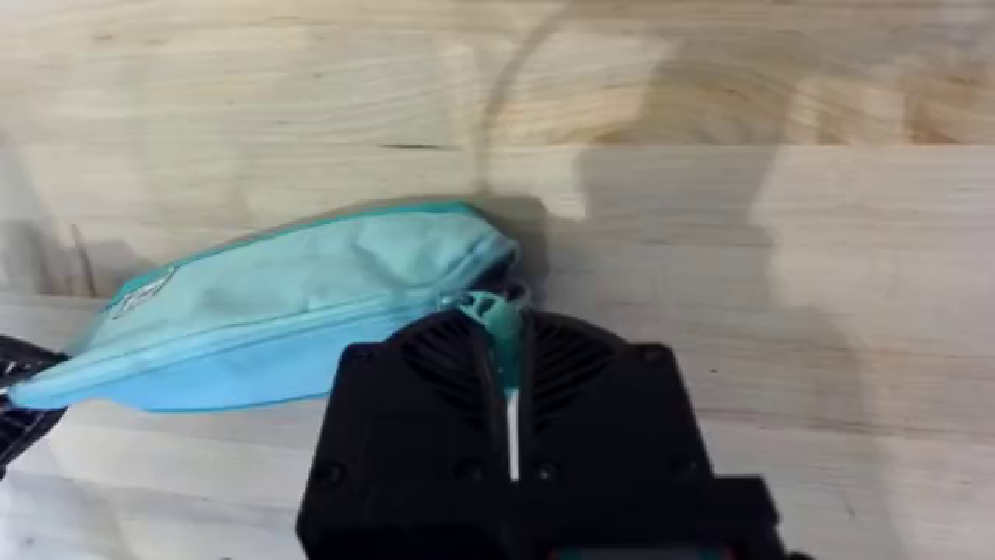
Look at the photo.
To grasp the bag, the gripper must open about 7.9 cm.
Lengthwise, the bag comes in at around 22.8 cm.
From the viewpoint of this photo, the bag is 23.5 cm away.
